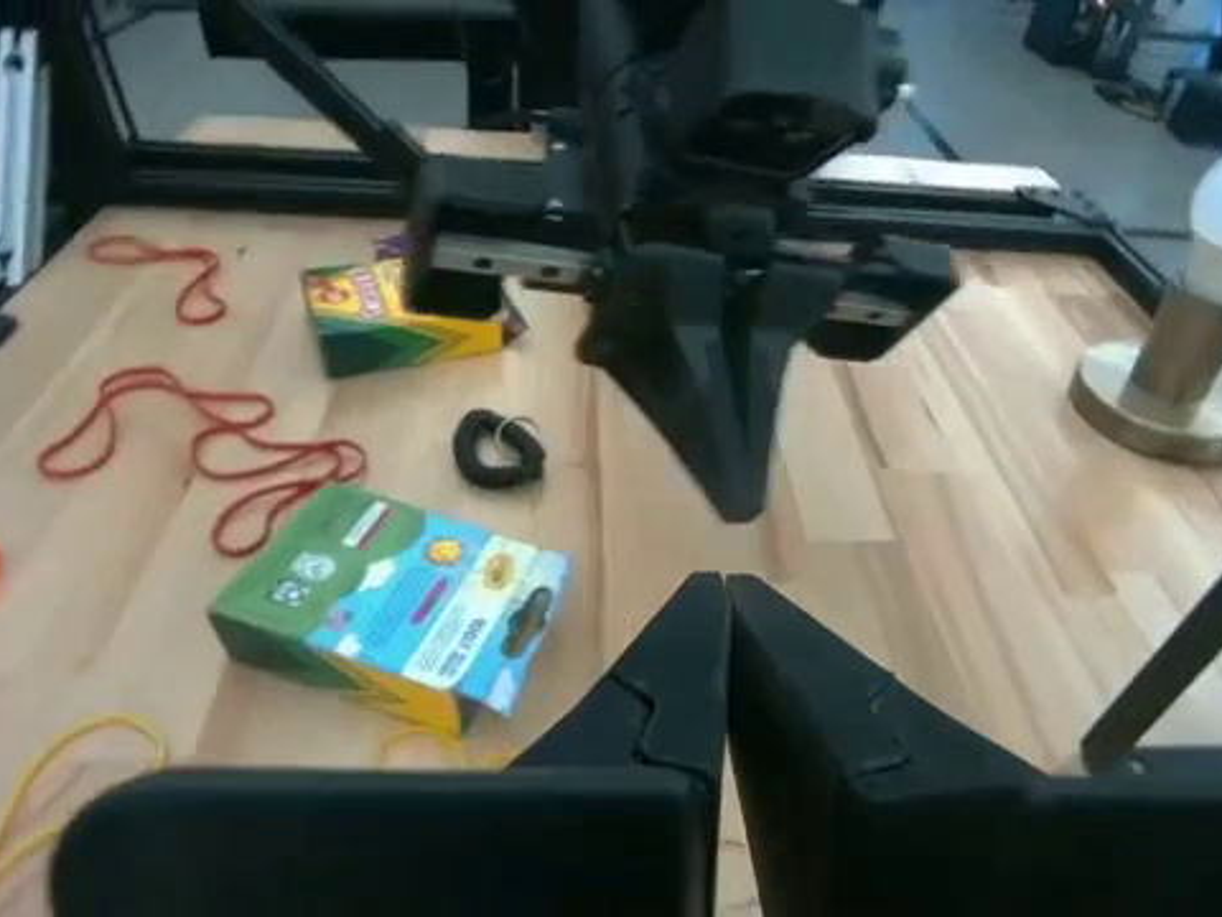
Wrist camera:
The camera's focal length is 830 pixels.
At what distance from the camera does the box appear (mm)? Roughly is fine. 293 mm
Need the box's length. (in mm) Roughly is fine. 112 mm
